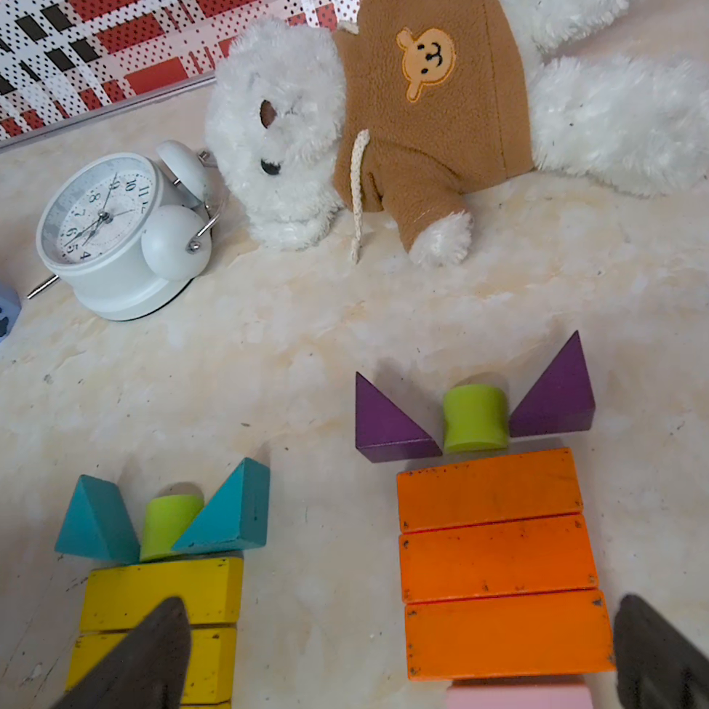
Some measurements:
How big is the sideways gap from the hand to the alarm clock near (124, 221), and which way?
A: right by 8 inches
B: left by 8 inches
B

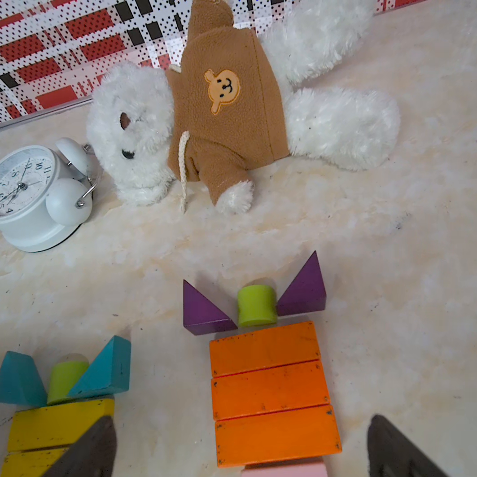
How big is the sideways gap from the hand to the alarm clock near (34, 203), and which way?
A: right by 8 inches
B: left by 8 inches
B

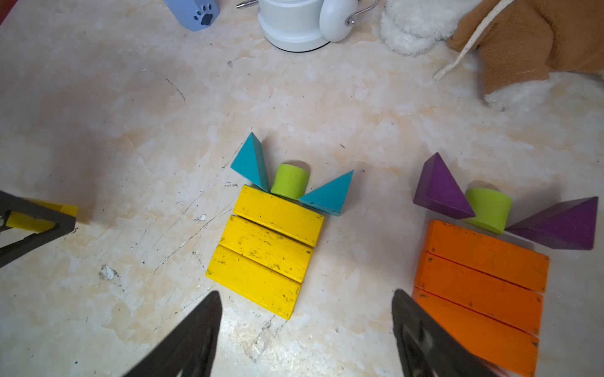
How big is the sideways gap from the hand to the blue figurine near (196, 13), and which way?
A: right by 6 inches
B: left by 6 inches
B

